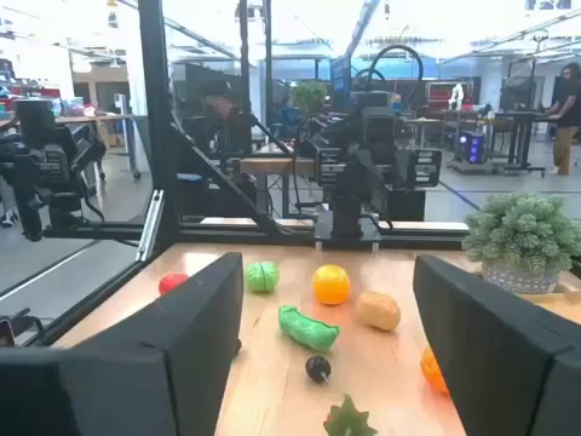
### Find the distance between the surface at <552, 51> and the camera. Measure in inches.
In camera coordinates, the surface at <552, 51> has a depth of 183.1 inches.

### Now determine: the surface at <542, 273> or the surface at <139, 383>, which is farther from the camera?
Between the surface at <542, 273> and the surface at <139, 383>, the one lying at greater depth is the surface at <542, 273>.

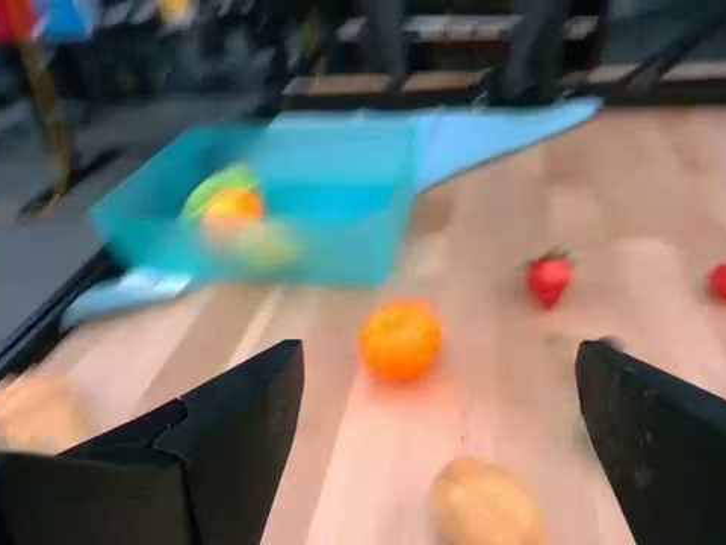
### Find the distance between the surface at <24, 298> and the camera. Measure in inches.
In camera coordinates, the surface at <24, 298> has a depth of 76.7 inches.

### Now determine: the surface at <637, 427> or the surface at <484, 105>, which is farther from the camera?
Between the surface at <637, 427> and the surface at <484, 105>, the one lying at greater depth is the surface at <484, 105>.

